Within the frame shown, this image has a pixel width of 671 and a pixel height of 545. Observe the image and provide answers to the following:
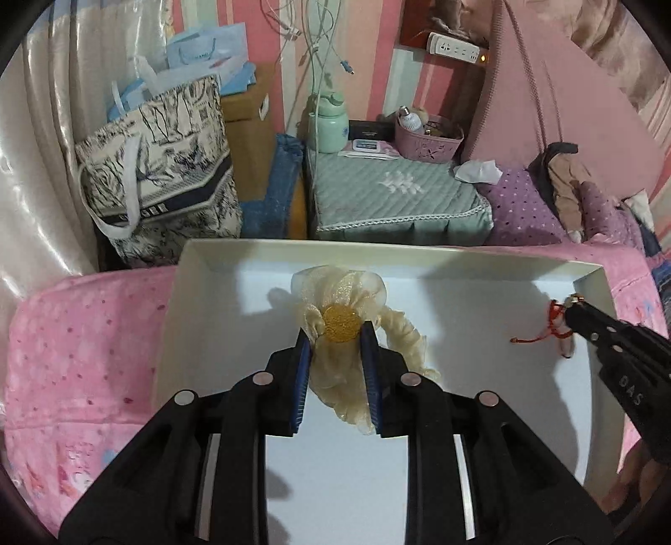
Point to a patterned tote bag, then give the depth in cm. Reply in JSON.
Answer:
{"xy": [159, 168], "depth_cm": 27.2}

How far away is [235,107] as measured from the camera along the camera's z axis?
14.09 inches

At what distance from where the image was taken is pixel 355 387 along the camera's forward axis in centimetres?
11.2

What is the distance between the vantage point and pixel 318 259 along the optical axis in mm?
136

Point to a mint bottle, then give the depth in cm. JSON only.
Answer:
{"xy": [331, 126], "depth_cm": 59.3}

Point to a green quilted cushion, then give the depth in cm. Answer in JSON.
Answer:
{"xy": [399, 197], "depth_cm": 60.0}

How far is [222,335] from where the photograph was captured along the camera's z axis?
0.437ft

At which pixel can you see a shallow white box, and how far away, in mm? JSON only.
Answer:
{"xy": [197, 268], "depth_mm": 131}

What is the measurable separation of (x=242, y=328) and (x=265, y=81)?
526mm

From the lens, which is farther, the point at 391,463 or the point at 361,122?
the point at 361,122

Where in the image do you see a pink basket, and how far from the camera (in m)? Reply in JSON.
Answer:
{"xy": [428, 138], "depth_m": 0.609}

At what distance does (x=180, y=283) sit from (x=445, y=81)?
0.813 metres

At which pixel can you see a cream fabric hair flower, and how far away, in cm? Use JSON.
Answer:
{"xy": [336, 294], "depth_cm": 13.5}

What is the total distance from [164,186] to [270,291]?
0.920 feet

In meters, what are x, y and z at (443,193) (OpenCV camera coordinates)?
(0.284, -0.195, 0.622)

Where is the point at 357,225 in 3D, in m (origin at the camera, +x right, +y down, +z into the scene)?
(0.049, -0.090, 0.550)

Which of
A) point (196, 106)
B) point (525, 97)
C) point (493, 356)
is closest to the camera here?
point (493, 356)

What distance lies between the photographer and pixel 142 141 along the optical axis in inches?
9.17

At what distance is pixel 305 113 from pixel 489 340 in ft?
2.378

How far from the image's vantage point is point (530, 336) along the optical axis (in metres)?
0.142

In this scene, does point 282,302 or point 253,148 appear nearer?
point 282,302

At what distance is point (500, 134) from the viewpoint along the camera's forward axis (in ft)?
1.818

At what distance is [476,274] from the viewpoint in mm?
151
